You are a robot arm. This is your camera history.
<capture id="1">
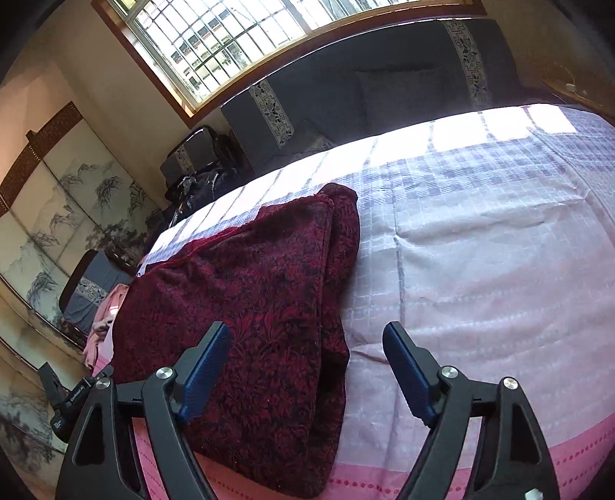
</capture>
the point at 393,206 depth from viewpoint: 0.24m
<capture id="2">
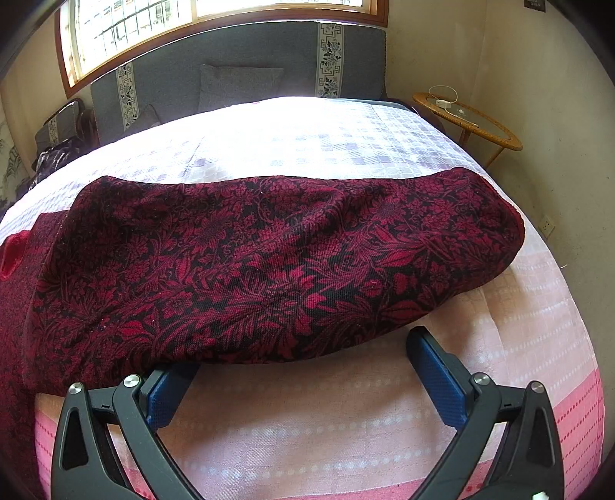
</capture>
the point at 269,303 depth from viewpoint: 0.09m
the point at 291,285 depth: 0.09m
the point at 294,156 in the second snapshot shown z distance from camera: 0.21m
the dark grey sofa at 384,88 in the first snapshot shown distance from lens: 0.74m
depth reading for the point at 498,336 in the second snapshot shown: 0.10m
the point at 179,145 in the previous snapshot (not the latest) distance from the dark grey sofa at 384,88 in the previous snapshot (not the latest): 1.33m
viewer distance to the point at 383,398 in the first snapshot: 0.13m
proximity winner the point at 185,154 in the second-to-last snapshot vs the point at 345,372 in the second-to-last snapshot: The point at 345,372 in the second-to-last snapshot
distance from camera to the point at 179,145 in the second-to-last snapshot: 1.32m
